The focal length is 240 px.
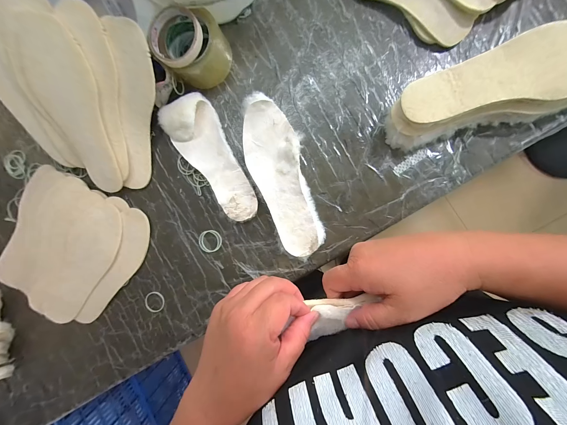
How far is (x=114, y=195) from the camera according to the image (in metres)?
0.48

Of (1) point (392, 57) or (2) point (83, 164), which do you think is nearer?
(1) point (392, 57)

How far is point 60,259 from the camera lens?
0.47 m

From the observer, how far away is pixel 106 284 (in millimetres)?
491

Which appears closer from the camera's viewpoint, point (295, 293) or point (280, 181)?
point (295, 293)

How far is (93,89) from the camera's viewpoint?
0.40 m

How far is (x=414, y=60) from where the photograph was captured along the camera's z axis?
391mm

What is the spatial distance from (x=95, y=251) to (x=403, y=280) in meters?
0.54

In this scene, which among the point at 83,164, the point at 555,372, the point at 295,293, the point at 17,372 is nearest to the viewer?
the point at 555,372

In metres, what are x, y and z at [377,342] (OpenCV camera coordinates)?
(0.075, 0.105, 0.193)

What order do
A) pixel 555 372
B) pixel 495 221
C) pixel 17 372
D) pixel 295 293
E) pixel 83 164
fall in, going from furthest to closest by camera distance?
pixel 495 221 → pixel 17 372 → pixel 83 164 → pixel 295 293 → pixel 555 372

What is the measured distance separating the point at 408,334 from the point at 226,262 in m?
0.34

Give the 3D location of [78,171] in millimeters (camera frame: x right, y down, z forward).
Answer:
(-433, -87, 508)

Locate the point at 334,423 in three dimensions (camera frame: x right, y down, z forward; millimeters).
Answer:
(35, 143, 162)

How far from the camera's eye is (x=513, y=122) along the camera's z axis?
1.193 feet

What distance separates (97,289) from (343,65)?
0.64 meters

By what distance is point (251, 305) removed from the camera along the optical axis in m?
0.20

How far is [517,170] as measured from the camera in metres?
1.01

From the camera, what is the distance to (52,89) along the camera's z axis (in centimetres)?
39.2

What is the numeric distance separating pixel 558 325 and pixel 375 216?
0.854 ft

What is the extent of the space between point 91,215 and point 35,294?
21.2 centimetres

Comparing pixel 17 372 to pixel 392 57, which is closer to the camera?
pixel 392 57

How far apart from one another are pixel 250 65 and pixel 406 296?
44.0cm
